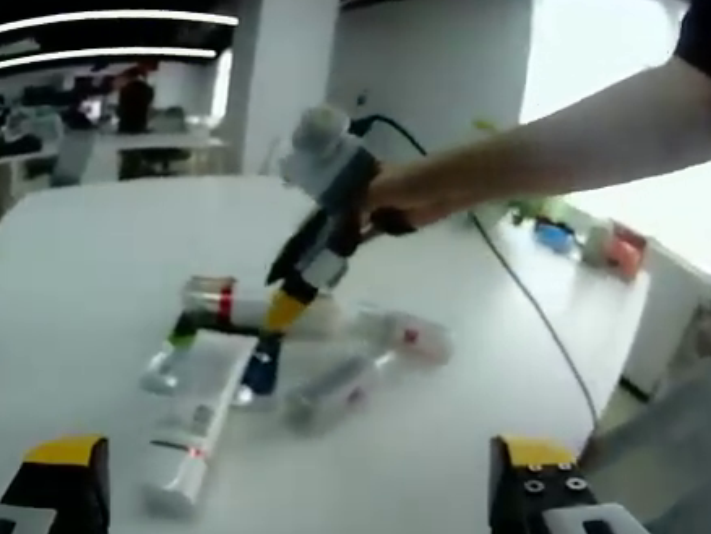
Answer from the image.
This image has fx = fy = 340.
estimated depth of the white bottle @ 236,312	34 cm
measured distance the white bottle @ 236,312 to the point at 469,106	284 cm
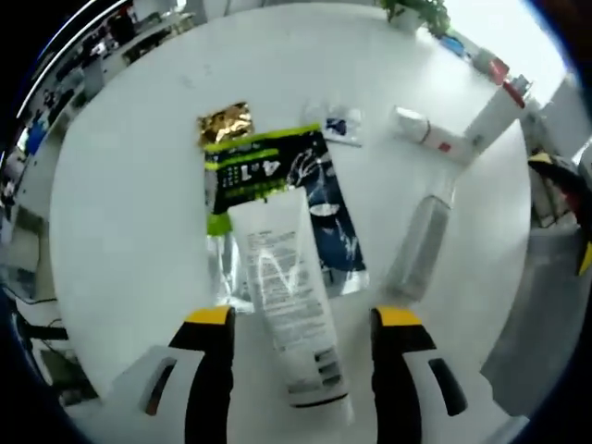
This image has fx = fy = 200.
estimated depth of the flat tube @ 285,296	12 cm
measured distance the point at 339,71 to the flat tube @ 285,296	31 cm
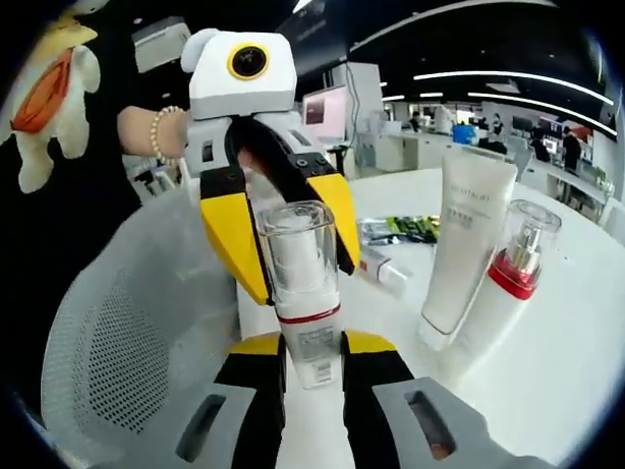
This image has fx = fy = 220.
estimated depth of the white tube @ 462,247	13 cm
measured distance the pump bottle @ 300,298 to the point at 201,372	23 cm
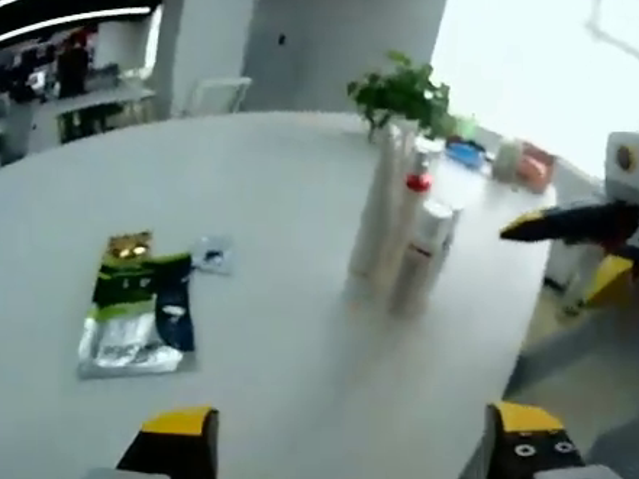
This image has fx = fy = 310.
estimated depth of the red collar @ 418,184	30 cm
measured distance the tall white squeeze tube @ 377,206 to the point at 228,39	303 cm
